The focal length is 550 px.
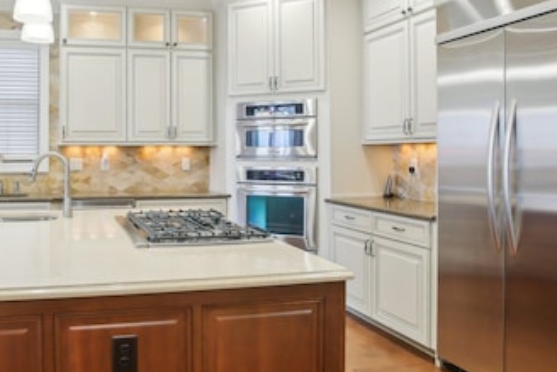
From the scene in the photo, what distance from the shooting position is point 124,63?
185 inches

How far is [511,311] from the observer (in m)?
2.82

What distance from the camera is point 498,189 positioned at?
2823 mm

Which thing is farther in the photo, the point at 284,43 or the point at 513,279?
the point at 284,43

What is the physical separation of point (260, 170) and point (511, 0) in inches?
95.7

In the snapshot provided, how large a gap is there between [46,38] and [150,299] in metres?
1.55

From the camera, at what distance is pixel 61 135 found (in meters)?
4.52

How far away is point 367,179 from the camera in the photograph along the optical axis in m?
4.58

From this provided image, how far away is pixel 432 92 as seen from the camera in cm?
374

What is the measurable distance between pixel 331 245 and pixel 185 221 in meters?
2.09

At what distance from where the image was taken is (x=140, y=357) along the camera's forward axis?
163cm

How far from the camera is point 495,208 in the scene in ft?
9.34

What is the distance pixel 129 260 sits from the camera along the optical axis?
1785mm

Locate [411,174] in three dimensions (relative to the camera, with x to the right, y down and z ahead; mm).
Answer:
(1003, -102, 4507)

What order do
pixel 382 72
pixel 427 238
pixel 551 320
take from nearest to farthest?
1. pixel 551 320
2. pixel 427 238
3. pixel 382 72

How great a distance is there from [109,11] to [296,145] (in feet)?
6.76

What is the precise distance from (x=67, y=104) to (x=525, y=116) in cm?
349

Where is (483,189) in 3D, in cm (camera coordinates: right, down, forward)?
(98, 1, 292)

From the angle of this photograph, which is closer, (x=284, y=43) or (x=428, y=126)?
(x=428, y=126)

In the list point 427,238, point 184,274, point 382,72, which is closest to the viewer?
point 184,274

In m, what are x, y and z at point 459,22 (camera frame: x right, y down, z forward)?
(0.93, -0.86, 3.05)

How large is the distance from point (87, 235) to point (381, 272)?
2219mm

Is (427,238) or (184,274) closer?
(184,274)
